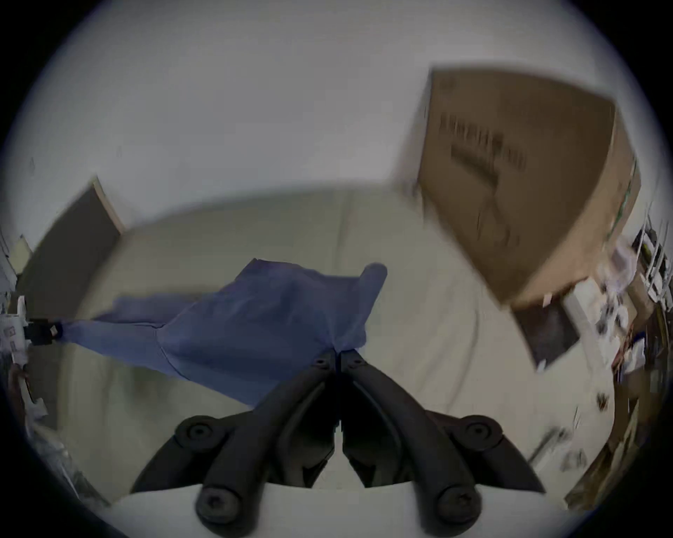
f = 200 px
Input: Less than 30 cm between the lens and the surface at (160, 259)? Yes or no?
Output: no
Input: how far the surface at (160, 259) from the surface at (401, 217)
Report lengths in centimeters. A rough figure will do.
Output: distance from the surface at (160, 259) to the surface at (401, 217) is roughly 72 cm
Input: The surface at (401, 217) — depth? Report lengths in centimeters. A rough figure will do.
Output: Looking through the camera, the surface at (401, 217) is about 52 cm away.
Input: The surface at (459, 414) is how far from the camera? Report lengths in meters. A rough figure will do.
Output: Looking through the camera, the surface at (459, 414) is about 0.21 m away.
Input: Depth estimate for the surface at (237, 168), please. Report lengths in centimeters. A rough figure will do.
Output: The distance from the camera to the surface at (237, 168) is 62 cm.
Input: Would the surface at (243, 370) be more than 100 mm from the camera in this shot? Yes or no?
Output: yes
